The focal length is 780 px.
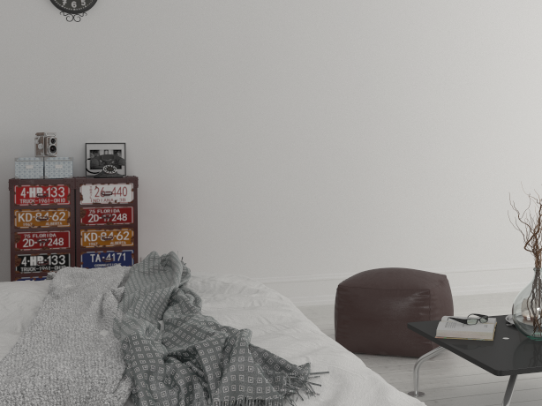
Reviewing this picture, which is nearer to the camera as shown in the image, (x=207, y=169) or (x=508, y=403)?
(x=508, y=403)

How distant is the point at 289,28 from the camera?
543 cm

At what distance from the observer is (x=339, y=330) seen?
13.8 feet

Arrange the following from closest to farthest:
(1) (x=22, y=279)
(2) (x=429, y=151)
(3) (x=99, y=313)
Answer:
(3) (x=99, y=313), (1) (x=22, y=279), (2) (x=429, y=151)

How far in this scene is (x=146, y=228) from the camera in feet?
17.4

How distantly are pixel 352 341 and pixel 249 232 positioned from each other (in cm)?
151

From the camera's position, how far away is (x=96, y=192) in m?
4.94

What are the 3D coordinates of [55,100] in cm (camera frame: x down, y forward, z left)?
(-67, 512, 138)

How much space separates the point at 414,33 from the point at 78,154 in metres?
2.52

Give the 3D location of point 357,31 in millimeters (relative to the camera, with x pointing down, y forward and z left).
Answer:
(-1234, 5538, -617)

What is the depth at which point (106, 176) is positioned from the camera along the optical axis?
4979 millimetres

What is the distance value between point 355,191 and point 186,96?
1370 mm

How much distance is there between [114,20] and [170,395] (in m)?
3.78

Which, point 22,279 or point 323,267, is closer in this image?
point 22,279

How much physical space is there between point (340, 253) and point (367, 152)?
755 millimetres

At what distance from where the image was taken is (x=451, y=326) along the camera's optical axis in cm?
323

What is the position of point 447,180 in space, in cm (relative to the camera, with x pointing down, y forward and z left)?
(-17, 576, -131)

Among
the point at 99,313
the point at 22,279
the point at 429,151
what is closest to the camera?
the point at 99,313

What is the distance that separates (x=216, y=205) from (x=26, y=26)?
168 centimetres

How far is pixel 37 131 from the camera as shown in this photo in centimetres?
511

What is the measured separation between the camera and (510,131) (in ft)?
19.2

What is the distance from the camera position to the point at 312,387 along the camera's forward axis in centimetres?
197

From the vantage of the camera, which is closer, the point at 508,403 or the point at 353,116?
the point at 508,403
